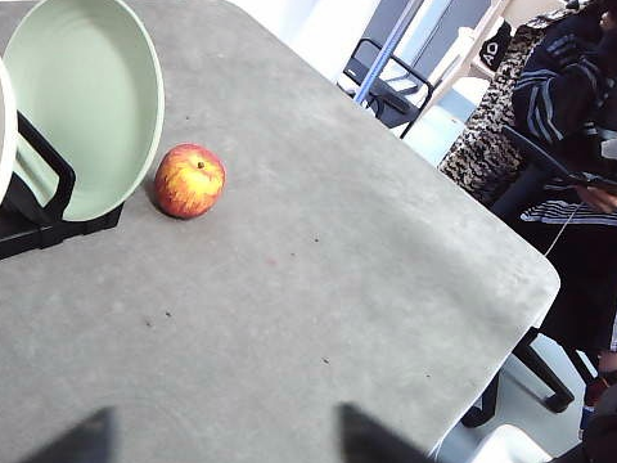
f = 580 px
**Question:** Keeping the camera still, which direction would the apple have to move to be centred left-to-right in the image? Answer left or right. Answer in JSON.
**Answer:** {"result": "right"}

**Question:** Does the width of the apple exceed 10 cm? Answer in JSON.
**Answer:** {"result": false}

